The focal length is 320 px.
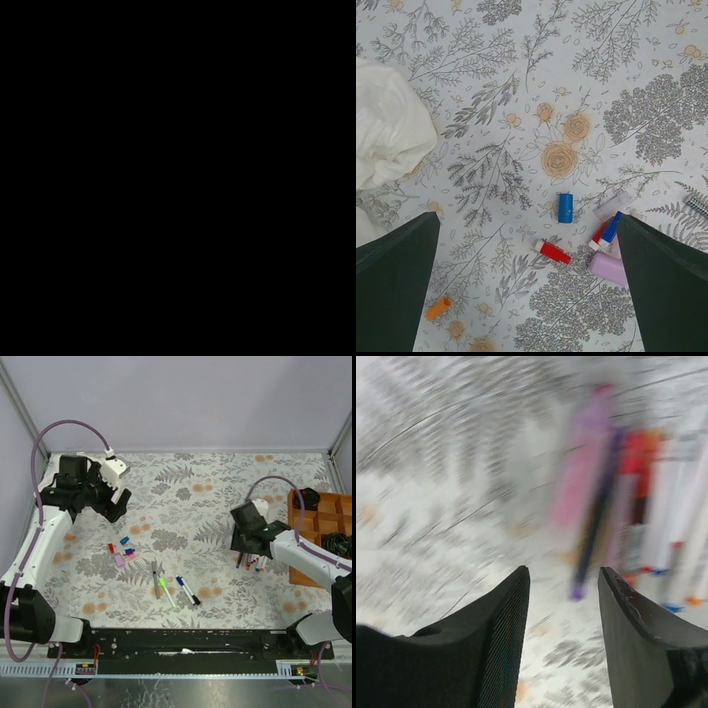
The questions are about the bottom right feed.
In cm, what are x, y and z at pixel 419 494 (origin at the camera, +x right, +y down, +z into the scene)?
(-7.6, -2.5, 22.5)

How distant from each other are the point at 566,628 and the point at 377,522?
0.156 m

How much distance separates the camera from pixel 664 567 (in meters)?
0.200

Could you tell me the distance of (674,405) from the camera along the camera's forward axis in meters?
0.178

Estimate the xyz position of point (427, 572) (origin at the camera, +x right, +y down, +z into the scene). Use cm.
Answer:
(-7.5, 3.0, 24.0)

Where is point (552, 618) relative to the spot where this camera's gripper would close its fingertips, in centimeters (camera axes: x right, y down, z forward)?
(0.0, 4.3, 8.1)

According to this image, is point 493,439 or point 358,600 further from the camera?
point 358,600

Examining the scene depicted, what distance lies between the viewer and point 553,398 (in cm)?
19.1

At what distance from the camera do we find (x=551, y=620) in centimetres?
23.0

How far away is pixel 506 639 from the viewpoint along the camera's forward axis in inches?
3.72

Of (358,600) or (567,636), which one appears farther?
(358,600)

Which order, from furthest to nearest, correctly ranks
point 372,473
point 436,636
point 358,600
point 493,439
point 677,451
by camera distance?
point 358,600, point 372,473, point 493,439, point 677,451, point 436,636

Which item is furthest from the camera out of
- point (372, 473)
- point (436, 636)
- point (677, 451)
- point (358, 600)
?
point (358, 600)

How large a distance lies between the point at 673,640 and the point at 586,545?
0.471ft

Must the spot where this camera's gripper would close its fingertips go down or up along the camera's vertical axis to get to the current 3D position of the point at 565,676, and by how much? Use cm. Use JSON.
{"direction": "down", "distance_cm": 9.1}

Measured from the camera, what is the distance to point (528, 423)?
198 millimetres

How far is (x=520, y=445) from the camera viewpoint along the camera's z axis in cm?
20.3

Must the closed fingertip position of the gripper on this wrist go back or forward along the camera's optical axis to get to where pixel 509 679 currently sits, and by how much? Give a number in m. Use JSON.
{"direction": "back", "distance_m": 0.047}

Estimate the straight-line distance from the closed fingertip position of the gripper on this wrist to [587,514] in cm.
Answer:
6.4

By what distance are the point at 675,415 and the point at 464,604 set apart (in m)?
0.192

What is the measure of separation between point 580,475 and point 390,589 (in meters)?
0.166

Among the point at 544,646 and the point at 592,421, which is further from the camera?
the point at 544,646

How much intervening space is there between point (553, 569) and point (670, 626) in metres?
0.145

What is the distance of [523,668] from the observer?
9.68 inches

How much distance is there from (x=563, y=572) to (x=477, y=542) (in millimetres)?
63

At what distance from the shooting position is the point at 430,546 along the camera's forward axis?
0.766 ft

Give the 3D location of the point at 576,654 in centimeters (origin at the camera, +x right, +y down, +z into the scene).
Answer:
(3.3, 9.2, 23.4)
